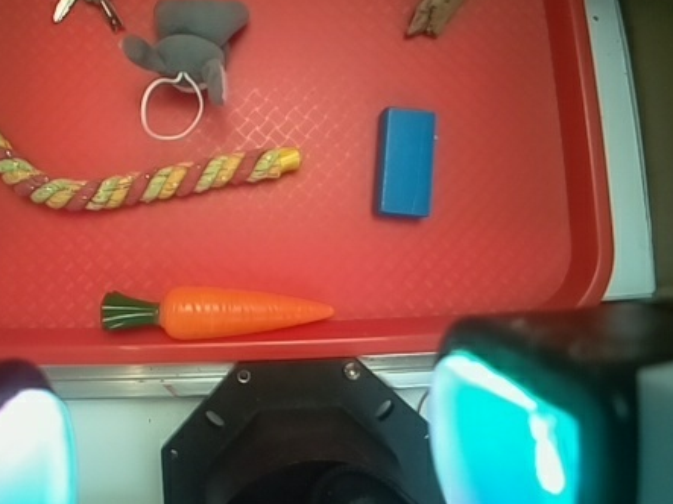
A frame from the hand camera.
Depth-wise, which is further back, the spot at pixel (186, 325) or the spot at pixel (441, 255)?

It would be the spot at pixel (441, 255).

Please estimate how far the spot at pixel (380, 208) lies from the tray at (251, 337).

I'd say 10.5 cm.

Not the pixel distance, the real one: how far is the spot at pixel (113, 9) from the spot at pixel (441, 255)?

I'd say 25.4 cm.

Estimate how far from the lens the tray at (251, 337) is.

That's 28.7 cm.

